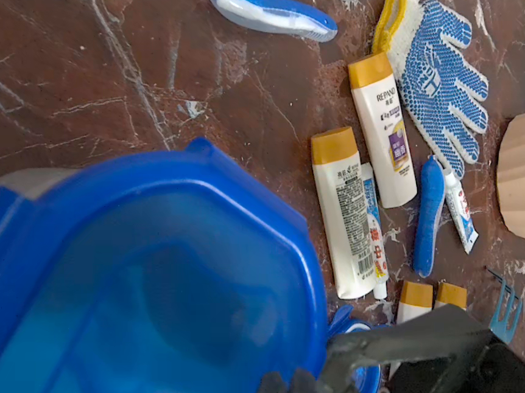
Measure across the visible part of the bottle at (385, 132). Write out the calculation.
Physical size ≈ 11.7 cm
Edges: (365, 58), (404, 202)
Size in the image = √((404 − 365)² + (202 − 58)²) = 149 px
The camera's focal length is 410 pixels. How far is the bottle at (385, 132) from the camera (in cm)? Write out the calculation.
Distance from the camera = focal length × physical size / size in the image = 410 × 11.7 / 149 = 32.2 cm
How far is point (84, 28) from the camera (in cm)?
20.5
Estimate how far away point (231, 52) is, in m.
0.261
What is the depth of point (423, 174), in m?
0.400
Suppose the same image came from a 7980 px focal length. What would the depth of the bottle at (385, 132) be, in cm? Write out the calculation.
Distance from the camera = focal length × physical size / size in the image = 7980 × 11.7 / 149 = 626.6 cm
